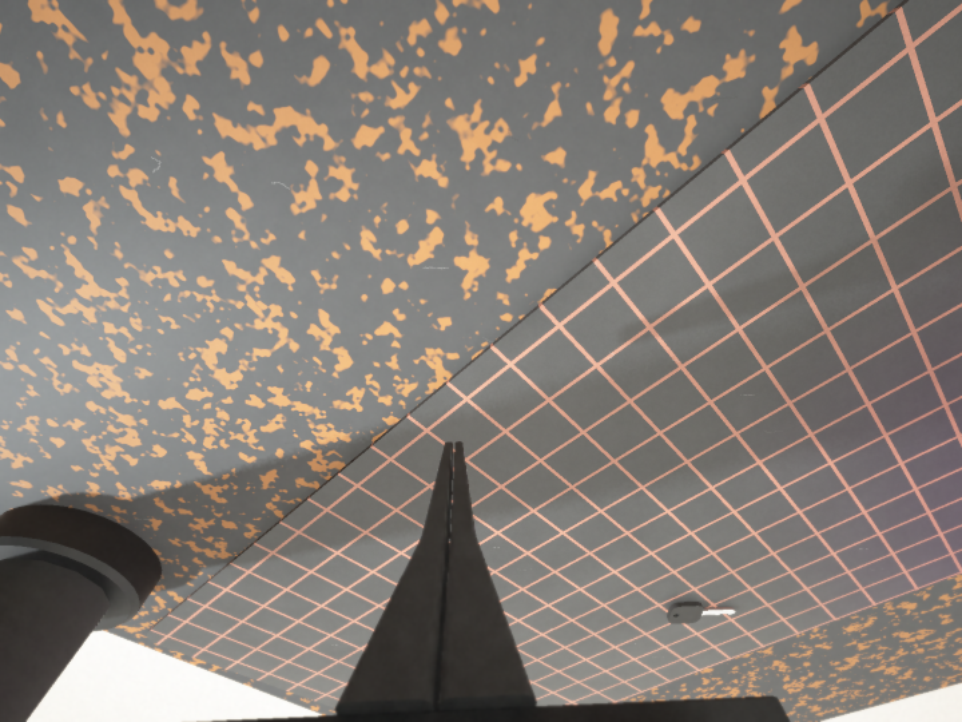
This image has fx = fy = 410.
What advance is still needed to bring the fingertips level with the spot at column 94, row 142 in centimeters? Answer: Roughly 4.4 centimetres.
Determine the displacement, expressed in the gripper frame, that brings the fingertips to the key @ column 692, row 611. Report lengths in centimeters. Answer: 15.6 centimetres to the right, 18.6 centimetres down and 4.1 centimetres forward, relative to the hand.
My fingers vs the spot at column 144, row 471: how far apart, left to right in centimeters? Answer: It comes to 16.4 centimetres to the left.
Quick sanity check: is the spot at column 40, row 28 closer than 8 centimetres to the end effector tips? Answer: No.
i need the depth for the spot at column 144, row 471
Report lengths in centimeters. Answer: Approximately 21.1 centimetres.
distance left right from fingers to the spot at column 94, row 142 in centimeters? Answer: I'd say 11.8 centimetres to the left.
